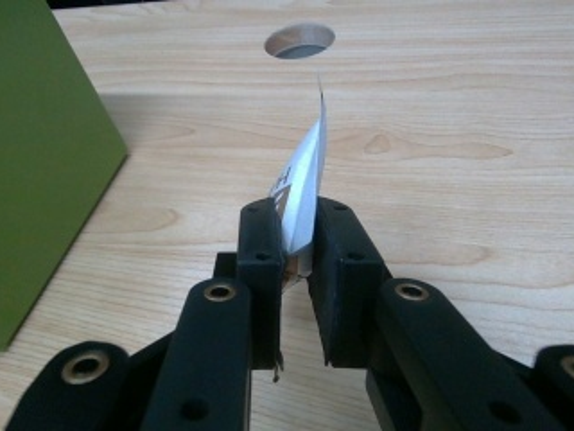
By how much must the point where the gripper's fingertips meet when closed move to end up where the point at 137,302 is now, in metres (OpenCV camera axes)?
(-0.062, 0.030, 0.045)

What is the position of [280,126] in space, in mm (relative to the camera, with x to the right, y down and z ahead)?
(-4, -50, 219)

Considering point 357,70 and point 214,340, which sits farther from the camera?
point 357,70

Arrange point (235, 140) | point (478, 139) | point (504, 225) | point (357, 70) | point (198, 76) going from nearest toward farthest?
point (504, 225) < point (478, 139) < point (235, 140) < point (357, 70) < point (198, 76)

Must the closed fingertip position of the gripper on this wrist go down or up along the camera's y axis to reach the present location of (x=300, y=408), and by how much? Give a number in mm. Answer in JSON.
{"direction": "down", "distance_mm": 56}

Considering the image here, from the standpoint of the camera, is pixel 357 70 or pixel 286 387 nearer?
pixel 286 387

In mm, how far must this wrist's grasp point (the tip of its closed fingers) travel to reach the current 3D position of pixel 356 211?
69

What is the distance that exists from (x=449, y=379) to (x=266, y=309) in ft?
0.117

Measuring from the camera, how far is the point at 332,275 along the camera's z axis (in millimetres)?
81

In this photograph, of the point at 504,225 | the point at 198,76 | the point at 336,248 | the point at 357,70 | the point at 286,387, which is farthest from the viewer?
the point at 198,76

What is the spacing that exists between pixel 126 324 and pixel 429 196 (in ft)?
0.453

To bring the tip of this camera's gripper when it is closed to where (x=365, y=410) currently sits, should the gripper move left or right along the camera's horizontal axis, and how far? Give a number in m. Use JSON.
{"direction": "right", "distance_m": 0.025}

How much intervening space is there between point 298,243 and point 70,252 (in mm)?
136

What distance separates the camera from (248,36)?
11.54 inches

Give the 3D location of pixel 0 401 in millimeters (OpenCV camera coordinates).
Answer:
(-108, 70, 137)

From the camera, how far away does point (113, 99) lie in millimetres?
263

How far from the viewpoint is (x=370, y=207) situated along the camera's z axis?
175mm

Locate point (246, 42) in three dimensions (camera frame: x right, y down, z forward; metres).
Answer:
(-0.030, -0.129, 0.288)

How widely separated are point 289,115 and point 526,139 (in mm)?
116

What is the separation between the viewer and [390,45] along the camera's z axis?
0.256m

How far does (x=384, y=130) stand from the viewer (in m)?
0.206

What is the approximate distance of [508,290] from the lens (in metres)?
0.144

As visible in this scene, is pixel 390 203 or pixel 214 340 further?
pixel 390 203

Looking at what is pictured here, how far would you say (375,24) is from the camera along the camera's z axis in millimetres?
277

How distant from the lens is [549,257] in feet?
0.491

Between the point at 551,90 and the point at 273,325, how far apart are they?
0.674ft

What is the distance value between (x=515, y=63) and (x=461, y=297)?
0.154 meters
